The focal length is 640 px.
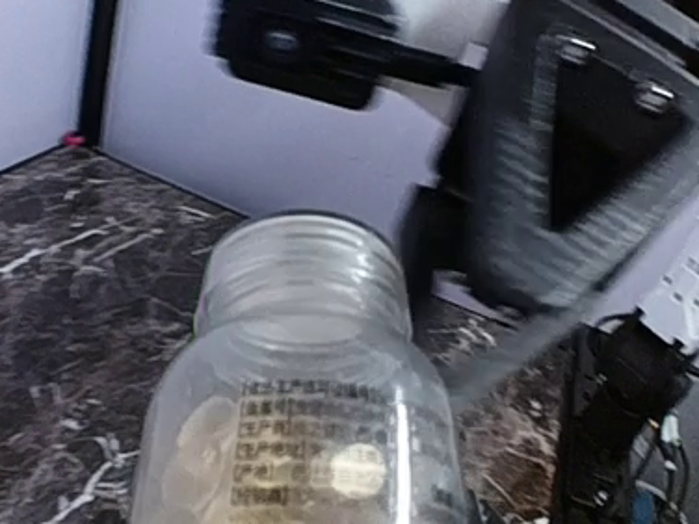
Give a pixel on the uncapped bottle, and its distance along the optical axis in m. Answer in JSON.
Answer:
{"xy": [292, 363], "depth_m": 0.086}

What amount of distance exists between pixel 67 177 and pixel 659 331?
687 mm

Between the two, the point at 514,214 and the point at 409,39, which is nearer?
the point at 514,214

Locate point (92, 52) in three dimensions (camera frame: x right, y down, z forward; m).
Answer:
(-0.364, -0.295, 0.822)

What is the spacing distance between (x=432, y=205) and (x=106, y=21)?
77.7 cm

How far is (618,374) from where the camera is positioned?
0.53m

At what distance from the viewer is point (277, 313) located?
0.10 metres

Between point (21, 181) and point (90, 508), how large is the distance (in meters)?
0.47

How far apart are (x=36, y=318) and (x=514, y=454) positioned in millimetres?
454

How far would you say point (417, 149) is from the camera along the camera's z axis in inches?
29.98

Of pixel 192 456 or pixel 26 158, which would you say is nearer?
pixel 192 456

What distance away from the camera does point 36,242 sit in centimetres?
62.1

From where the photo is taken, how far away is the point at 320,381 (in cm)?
8.4

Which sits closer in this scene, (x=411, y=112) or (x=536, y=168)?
(x=536, y=168)

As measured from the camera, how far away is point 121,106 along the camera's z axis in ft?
2.85

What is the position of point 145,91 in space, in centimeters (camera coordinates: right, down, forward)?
(-28.7, -23.9, 84.8)

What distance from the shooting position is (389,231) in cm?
81.8

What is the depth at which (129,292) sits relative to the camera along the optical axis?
60.6cm
